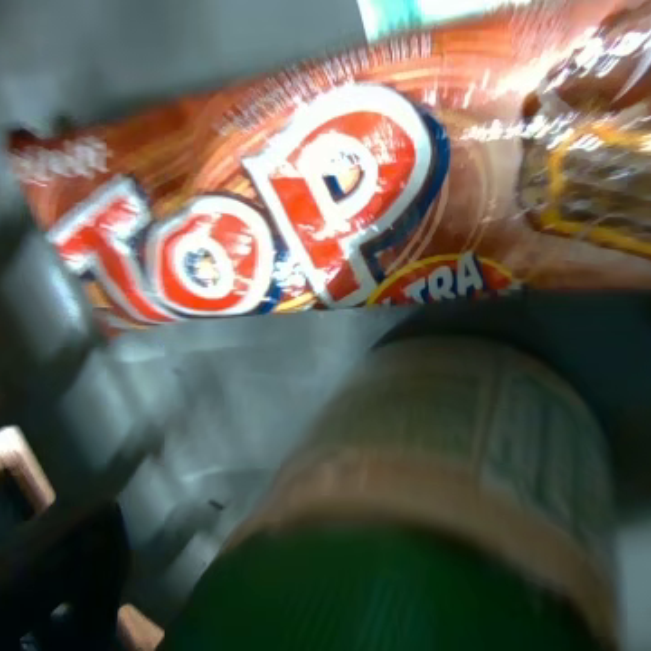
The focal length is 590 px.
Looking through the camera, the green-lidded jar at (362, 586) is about 0.067 m away.
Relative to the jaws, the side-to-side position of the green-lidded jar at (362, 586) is 0.003 m to the left.
